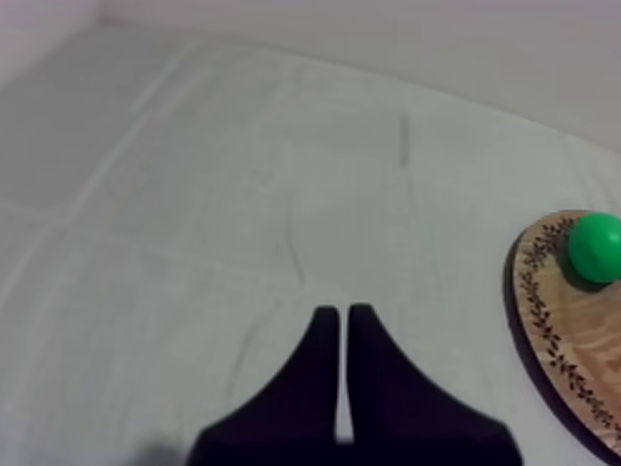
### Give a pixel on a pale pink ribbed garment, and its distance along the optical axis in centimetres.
I don't see a pale pink ribbed garment.

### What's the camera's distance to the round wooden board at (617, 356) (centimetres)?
roughly 34.0 cm

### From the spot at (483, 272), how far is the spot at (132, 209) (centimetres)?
roughly 30.0 cm

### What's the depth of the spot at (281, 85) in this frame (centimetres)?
roughly 55.9 cm

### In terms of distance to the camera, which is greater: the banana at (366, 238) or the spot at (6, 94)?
No banana in view, so I can't say.

